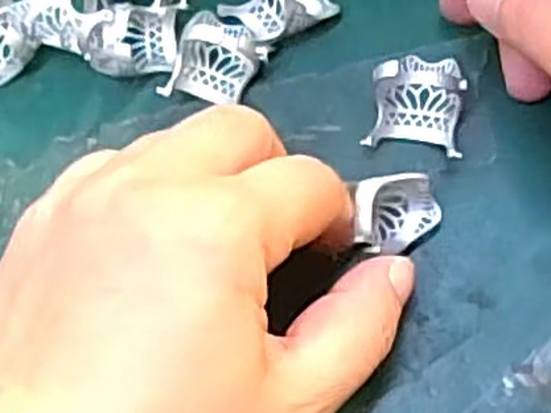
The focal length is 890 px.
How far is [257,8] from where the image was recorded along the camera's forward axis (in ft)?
0.956

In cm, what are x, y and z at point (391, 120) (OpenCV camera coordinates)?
(3.6, -2.6, 27.0)

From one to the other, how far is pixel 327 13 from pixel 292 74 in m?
0.023

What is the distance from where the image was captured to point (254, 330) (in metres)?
0.201

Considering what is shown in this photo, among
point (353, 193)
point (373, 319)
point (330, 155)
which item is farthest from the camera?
point (330, 155)

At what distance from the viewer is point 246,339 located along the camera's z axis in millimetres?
199

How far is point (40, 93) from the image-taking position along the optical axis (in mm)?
300

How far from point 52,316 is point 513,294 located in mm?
130

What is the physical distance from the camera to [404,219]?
0.851ft

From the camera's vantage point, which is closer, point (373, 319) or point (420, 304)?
point (373, 319)

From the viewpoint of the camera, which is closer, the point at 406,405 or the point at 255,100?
the point at 406,405

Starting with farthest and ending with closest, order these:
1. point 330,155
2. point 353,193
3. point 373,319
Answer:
1. point 330,155
2. point 353,193
3. point 373,319

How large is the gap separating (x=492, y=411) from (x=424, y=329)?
0.030 metres

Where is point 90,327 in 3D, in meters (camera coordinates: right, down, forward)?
(-0.038, 0.025, 0.194)

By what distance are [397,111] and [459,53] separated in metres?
0.030

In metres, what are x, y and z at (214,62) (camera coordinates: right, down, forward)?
(-0.019, -0.046, 0.287)

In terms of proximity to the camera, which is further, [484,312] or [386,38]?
[386,38]

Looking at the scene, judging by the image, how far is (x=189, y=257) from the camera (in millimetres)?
193

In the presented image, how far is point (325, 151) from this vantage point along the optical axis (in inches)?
10.87

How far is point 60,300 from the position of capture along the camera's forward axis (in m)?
0.201

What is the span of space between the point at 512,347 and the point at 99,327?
0.121 m

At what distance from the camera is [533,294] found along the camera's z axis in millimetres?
256

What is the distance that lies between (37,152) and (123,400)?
0.423ft
